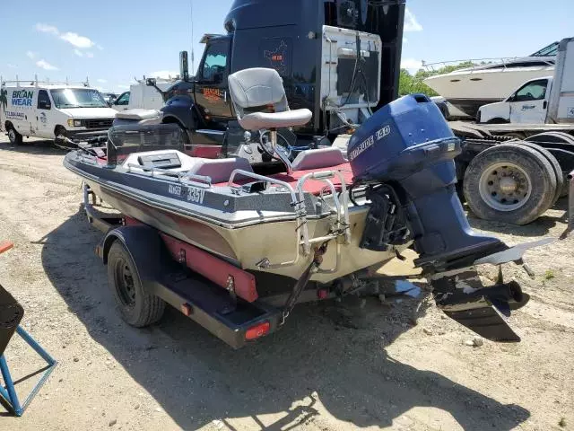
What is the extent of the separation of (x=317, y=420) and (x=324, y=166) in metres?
2.11

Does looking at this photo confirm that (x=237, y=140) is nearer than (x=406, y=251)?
No

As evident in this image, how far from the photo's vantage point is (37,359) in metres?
3.37

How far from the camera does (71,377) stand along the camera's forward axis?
10.3 ft

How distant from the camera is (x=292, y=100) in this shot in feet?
22.5

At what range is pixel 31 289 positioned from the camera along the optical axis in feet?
14.7

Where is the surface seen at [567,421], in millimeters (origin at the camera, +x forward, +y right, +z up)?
(2633, 1556, -1143)

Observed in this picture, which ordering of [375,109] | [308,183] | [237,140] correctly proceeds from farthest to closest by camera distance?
[375,109], [237,140], [308,183]

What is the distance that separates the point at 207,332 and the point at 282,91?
2400 mm

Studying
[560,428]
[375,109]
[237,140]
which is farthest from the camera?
[375,109]

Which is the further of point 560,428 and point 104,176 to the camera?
point 104,176

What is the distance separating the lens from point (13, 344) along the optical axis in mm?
3545

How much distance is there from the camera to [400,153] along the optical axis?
2.70 meters

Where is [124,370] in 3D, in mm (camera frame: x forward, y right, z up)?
(3221, -1106, -1051)

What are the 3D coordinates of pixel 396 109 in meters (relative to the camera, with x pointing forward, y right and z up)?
(2.79, 0.65, 0.63)

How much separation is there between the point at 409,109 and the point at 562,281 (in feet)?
8.99

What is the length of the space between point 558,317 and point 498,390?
48.8 inches

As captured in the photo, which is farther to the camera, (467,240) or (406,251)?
(406,251)

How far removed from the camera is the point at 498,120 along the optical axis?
13320 mm

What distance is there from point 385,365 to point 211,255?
1.39 meters

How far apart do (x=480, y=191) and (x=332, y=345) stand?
12.4 ft

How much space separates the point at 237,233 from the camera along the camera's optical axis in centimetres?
253

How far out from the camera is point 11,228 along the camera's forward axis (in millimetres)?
6340
